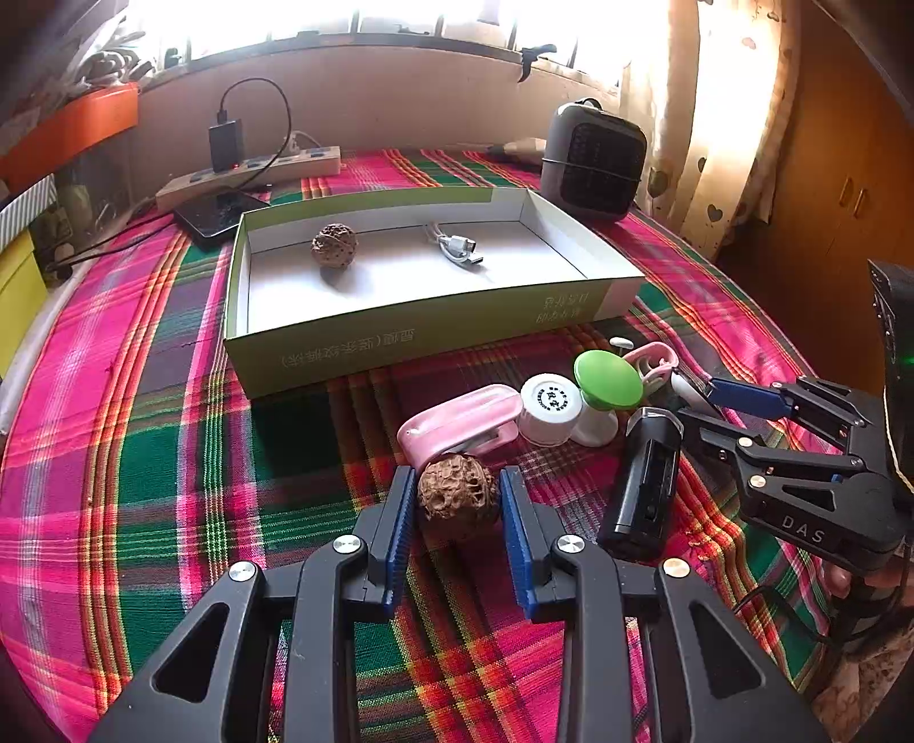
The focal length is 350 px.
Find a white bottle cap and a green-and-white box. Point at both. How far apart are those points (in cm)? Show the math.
White bottle cap: pixel (550, 398), depth ≈ 14.1 cm
Green-and-white box: pixel (300, 344), depth ≈ 13.2 cm
Difference across the image ≈ 10.4 cm
Depth difference = 14.1 − 13.2 = 0.9 cm
Total distance = √(difference across the image² + depth difference²) = √(10.4² + 0.9²) = 10.4 cm
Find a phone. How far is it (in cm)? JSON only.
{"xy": [211, 218], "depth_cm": 24.4}
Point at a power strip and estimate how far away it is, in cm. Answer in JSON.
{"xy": [319, 161], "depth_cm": 33.9}
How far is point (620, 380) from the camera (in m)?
0.140
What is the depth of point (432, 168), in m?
0.414
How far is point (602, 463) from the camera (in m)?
0.147
